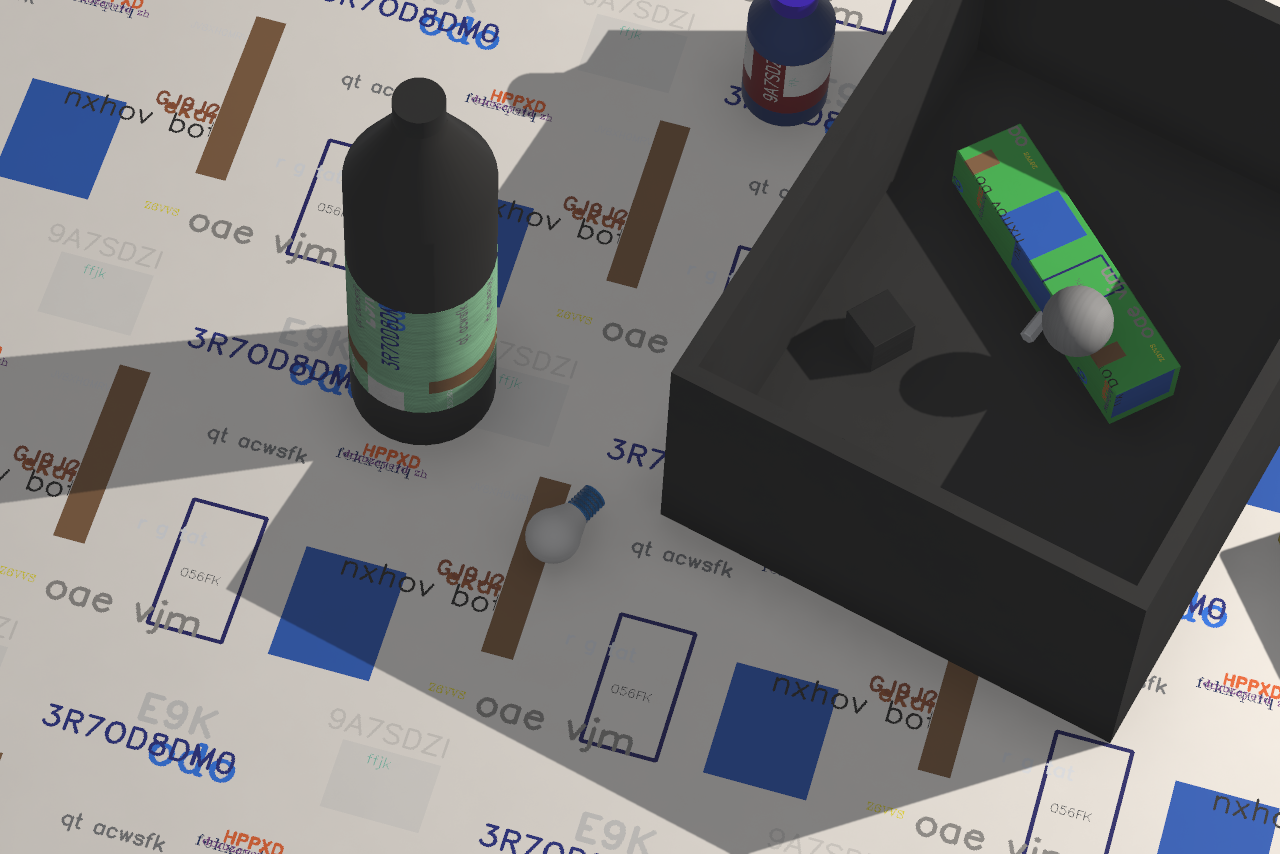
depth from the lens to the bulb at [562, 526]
2.82 m
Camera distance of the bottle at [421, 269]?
2.70 m
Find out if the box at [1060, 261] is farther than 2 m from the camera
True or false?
true
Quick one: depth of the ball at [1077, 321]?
2.85 m
